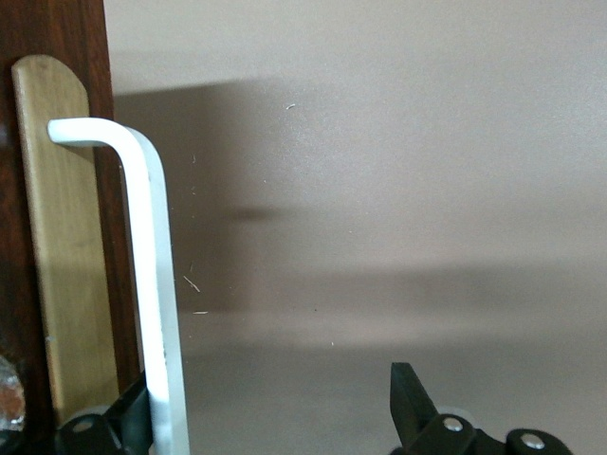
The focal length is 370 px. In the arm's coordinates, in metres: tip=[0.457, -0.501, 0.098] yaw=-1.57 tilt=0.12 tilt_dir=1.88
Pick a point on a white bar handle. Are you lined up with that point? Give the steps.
White bar handle: pixel (146, 189)
Where the gripper would land: (310, 297)
Error right in the image ≈ -0.034 m
Error up in the image ≈ 0.082 m
Image right, in the arm's axes = (cos(yaw), sin(yaw)) = (cos(-1.57), sin(-1.57)) = (0.001, -1.000)
Image up, in the arm's axes = (-sin(yaw), cos(yaw)) = (1.000, 0.001)
Move = error right × image right + error up × image up = -0.034 × (0.001, -1.000) + 0.082 × (1.000, 0.001) = (0.082, 0.034) m
New position = tip + move = (0.457, -0.501) + (0.082, 0.034) = (0.539, -0.467) m
Length of the move = √(0.082² + 0.034²) = 0.089 m
Lined up (within 0.02 m)? 0.089 ≥ 0.02, so no
